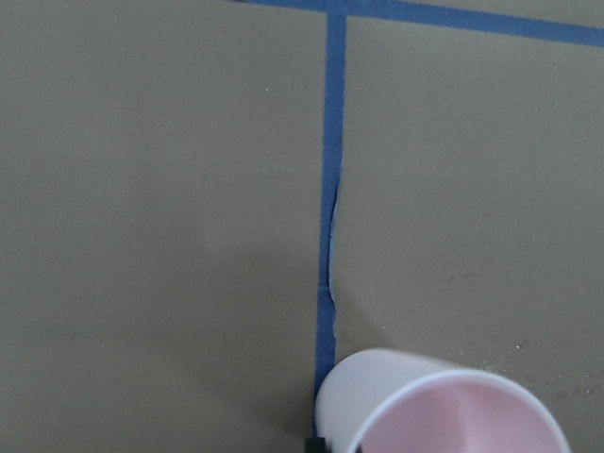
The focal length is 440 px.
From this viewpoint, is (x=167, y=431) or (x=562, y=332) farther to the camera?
(x=562, y=332)

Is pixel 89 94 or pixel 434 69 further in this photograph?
pixel 434 69

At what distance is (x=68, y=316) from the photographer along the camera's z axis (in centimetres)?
19.4

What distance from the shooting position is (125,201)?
197 mm

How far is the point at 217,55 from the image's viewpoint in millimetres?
203

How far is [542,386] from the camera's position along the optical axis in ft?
0.772

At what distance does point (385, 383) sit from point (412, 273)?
6.1 centimetres

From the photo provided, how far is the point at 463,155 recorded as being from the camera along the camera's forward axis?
226 mm

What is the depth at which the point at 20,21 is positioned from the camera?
18.8 centimetres

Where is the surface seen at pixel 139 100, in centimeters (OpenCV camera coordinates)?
(-7.3, -5.8, 19.8)

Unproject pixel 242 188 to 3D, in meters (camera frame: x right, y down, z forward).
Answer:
(-0.028, -0.019, 0.206)

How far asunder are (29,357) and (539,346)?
0.250 meters

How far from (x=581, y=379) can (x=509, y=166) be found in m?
0.124

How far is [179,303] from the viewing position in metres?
0.202

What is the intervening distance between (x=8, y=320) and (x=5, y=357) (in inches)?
0.63

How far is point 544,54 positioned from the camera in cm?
23.3

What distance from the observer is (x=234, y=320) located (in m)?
0.206

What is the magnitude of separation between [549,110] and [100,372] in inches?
10.20

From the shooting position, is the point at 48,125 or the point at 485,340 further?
the point at 485,340

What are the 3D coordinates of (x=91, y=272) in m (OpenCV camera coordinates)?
(-0.094, 0.019, 0.195)

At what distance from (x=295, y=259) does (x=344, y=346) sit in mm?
50
